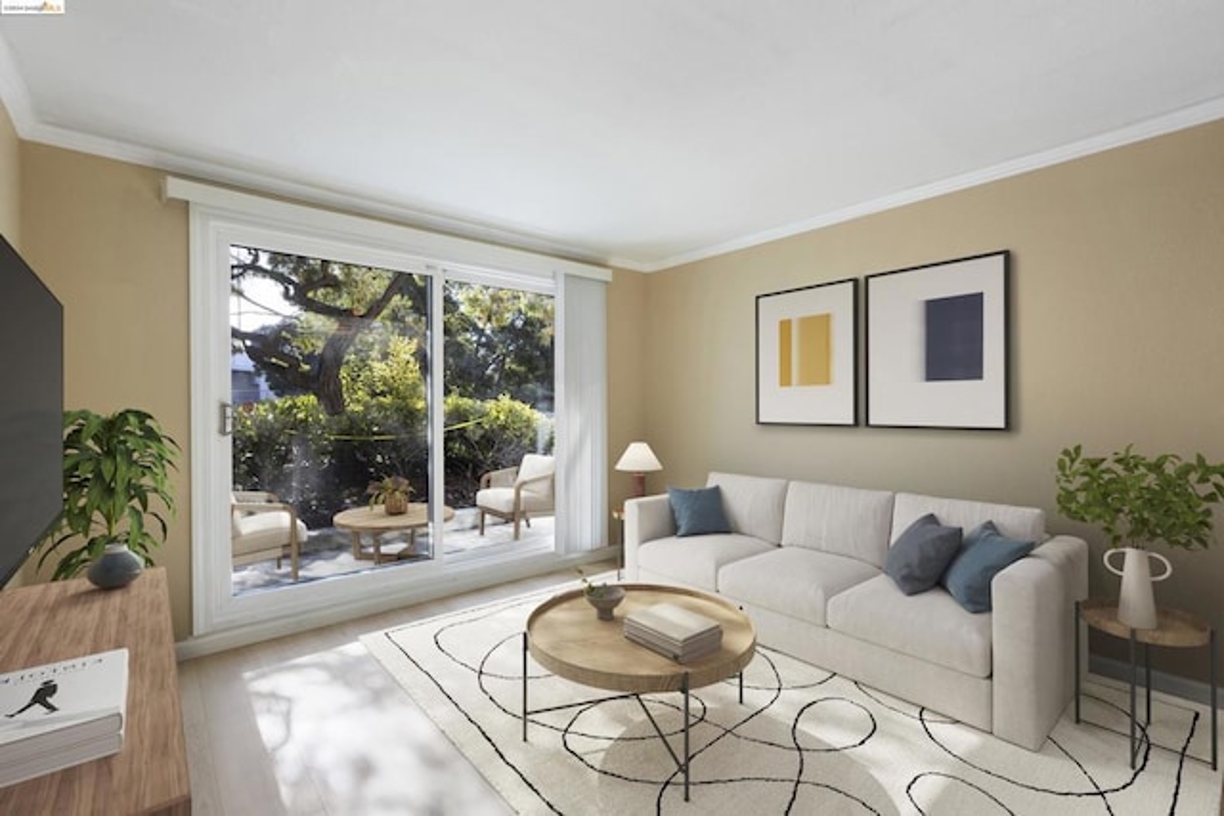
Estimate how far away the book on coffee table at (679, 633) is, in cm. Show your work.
Endpoints: (624, 616), (720, 648)
True size: about 37.6 cm
Size in the image = sqrt((720 - 624)^2 + (648 - 616)^2) = 101 px
Focal length: about 600 px
Depth = focal length * true size / size in the image = 600 * 37.6 / 101 = 223.4 cm
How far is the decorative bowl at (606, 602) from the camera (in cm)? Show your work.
Endpoints: (585, 595), (624, 595)
True size: about 16.9 cm
Size in the image = 624 - 585 = 39 px
Depth = focal length * true size / size in the image = 600 * 16.9 / 39 = 260.0 cm
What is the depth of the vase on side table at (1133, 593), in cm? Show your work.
Endpoints: (1136, 547), (1136, 631)
True size: about 32.1 cm
Size in the image = 631 - 547 = 84 px
Depth = focal length * true size / size in the image = 600 * 32.1 / 84 = 229.3 cm
